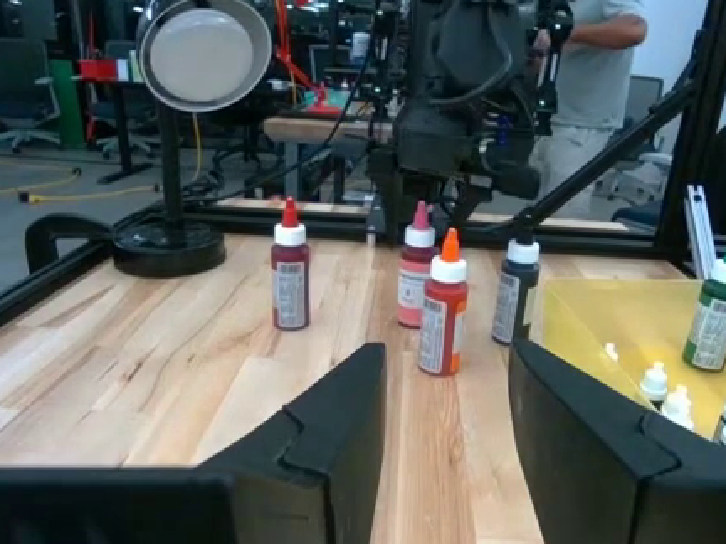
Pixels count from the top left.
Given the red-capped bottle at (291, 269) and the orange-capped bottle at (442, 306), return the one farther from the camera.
The red-capped bottle
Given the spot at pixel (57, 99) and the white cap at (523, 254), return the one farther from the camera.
The spot at pixel (57, 99)
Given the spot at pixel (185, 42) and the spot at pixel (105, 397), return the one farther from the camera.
The spot at pixel (185, 42)
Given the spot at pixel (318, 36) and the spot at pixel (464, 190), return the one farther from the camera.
The spot at pixel (318, 36)
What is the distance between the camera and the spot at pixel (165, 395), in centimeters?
About 41.1 centimetres
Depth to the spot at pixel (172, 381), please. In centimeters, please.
About 42.8 centimetres
